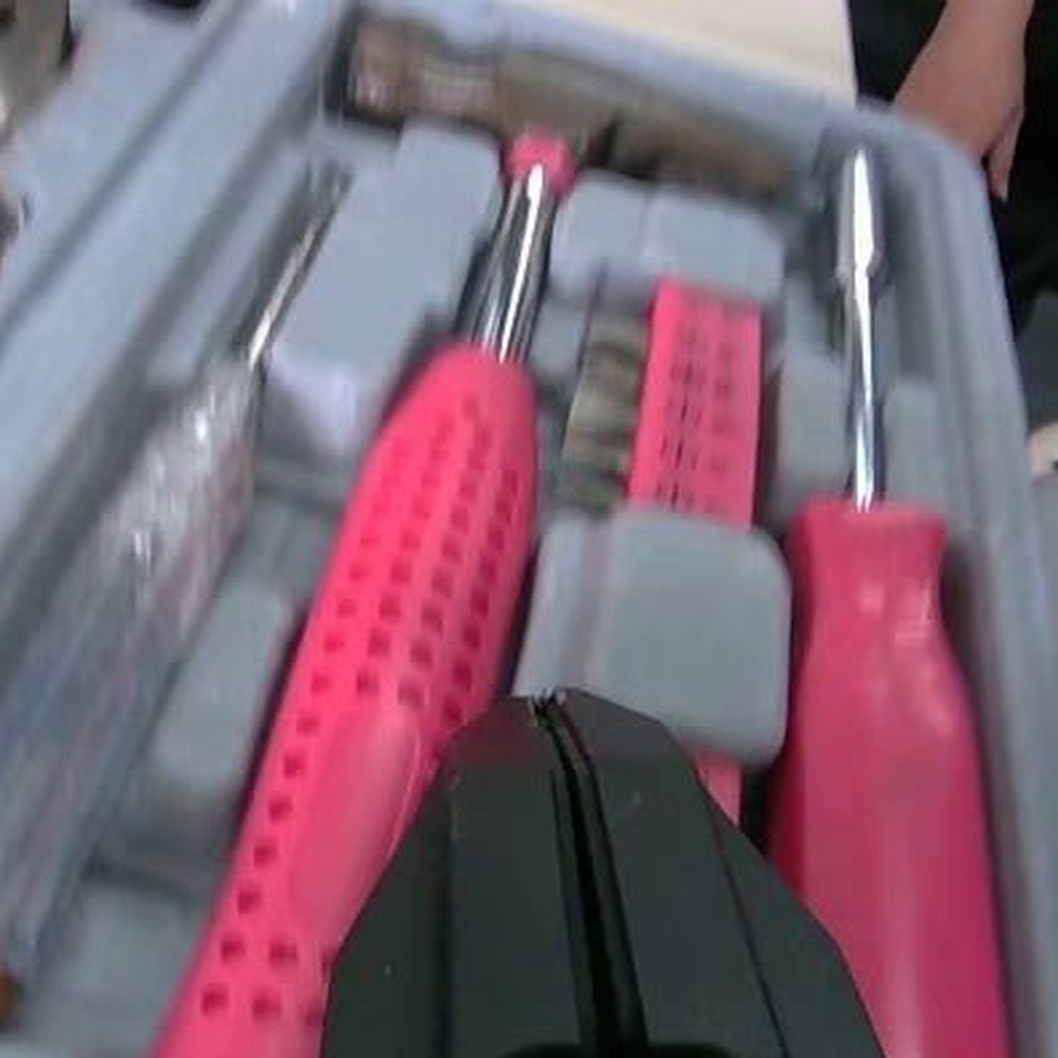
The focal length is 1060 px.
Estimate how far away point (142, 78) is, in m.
0.157
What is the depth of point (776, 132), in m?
0.184
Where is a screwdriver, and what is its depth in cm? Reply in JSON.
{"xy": [880, 840], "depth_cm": 10.5}
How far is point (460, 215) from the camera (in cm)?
15.5
